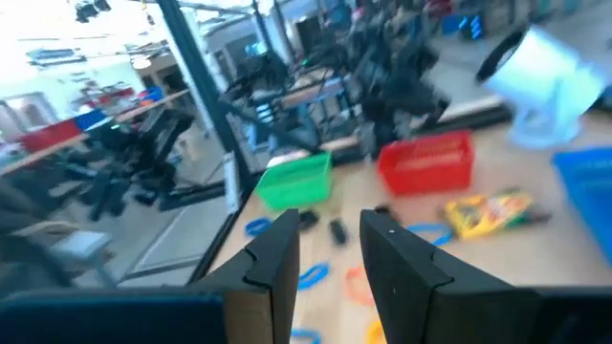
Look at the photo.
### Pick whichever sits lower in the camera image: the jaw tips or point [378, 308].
point [378, 308]

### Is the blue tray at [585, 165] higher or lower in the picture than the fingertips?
higher

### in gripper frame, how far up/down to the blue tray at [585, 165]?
74 millimeters down

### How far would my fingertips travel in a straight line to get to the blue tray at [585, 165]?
438 millimeters

